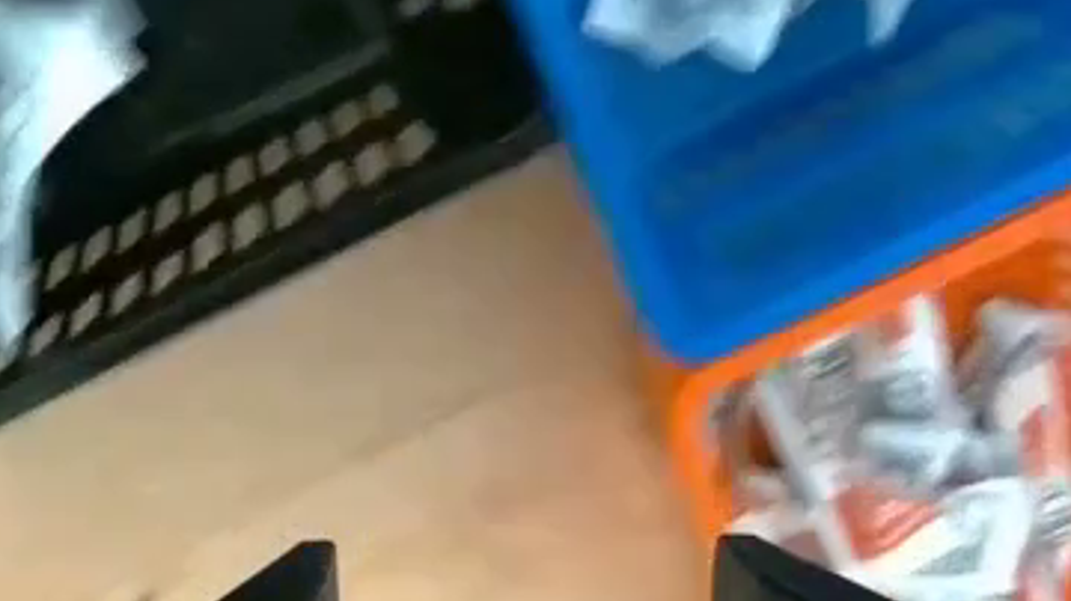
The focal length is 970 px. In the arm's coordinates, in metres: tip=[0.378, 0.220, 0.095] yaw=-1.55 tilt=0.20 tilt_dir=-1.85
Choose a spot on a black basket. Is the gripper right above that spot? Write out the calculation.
Black basket: at (66, 245)
Spot straight below the gripper: (393, 317)
Gap right in the picture ≈ -0.058 m
Gap up in the picture ≈ 0.021 m
Picture right, in the arm's axes = (cos(yaw), sin(yaw)) = (cos(-1.55), sin(-1.55)) = (0.021, -1.000)
Picture up, in the arm's axes = (-sin(yaw), cos(yaw)) = (1.000, 0.021)
Move = gap right × picture right + gap up × picture up = -0.058 × (0.021, -1.000) + 0.021 × (1.000, 0.021) = (0.020, 0.058) m
Target = tip + move = (0.378, 0.220) + (0.020, 0.058) = (0.398, 0.278) m
Length of the move = √(0.020² + 0.058²) = 0.061 m
Lined up (within 0.02 m)? 0.061 ≥ 0.02, so no
